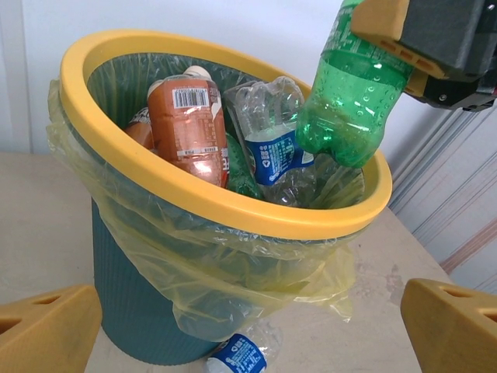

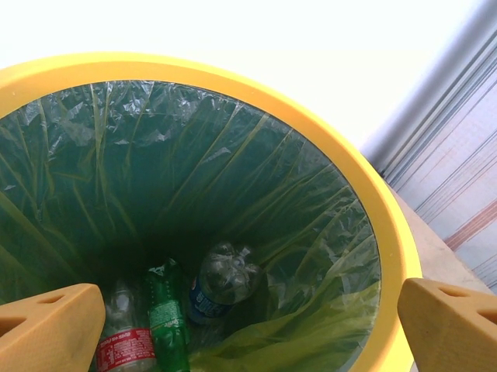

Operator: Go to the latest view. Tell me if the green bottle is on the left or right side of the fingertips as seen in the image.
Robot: Left.
